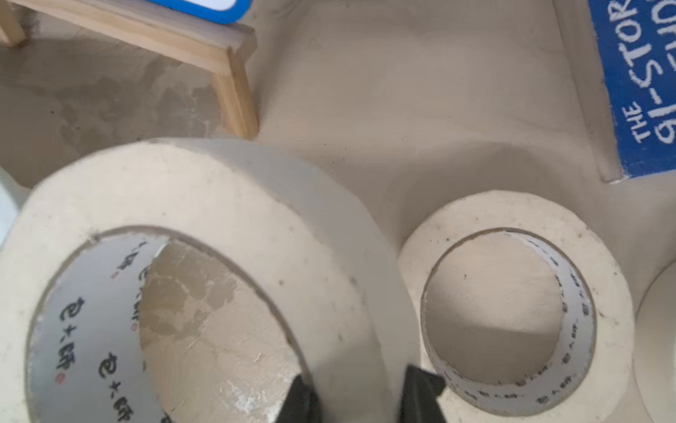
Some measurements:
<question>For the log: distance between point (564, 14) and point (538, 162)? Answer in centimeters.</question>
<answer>8.2 centimeters</answer>
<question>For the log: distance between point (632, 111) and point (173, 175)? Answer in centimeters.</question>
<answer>22.4 centimeters</answer>
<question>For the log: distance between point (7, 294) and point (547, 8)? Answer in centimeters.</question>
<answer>28.0 centimeters</answer>
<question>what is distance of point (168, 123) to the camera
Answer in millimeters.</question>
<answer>272 millimeters</answer>
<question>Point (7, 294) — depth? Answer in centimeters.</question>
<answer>10.8 centimeters</answer>
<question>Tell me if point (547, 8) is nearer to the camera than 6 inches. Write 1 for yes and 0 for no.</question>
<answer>0</answer>
